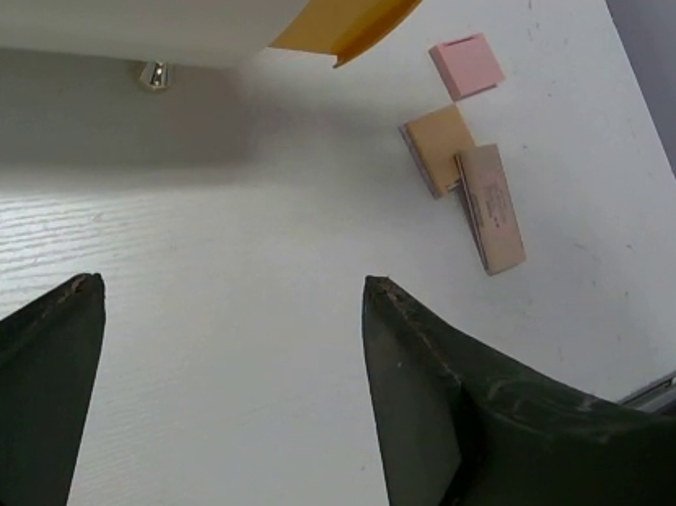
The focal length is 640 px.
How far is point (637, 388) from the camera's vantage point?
2.103ft

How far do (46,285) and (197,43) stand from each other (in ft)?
0.510

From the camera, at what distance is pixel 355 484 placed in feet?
1.397

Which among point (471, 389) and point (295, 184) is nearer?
point (471, 389)

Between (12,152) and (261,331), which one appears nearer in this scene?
(12,152)

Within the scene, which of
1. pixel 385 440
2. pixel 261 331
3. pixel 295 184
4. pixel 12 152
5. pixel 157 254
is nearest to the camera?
pixel 385 440

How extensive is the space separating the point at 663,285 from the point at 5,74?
662 millimetres

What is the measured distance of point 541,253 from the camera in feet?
1.983

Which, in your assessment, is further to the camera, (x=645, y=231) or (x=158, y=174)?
(x=645, y=231)

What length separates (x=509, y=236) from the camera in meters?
0.571

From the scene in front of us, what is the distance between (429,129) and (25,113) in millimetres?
322

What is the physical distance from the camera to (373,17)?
0.328 metres

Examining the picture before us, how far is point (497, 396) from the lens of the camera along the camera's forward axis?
0.082 m

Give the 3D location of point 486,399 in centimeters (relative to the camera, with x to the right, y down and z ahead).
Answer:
(1.8, 1.8, 8.1)

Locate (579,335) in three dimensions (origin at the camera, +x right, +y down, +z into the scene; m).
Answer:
(0.213, 0.073, 0.607)

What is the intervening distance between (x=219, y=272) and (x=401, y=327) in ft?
0.990

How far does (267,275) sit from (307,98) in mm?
146

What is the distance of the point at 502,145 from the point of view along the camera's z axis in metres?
0.610

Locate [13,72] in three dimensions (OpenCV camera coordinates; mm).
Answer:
(-189, -106, 348)

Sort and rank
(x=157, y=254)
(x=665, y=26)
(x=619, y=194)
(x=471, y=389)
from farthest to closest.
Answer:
1. (x=665, y=26)
2. (x=619, y=194)
3. (x=157, y=254)
4. (x=471, y=389)

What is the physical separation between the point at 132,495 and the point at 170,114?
0.758 ft

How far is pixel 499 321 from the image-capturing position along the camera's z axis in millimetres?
547

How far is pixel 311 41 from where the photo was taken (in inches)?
13.35
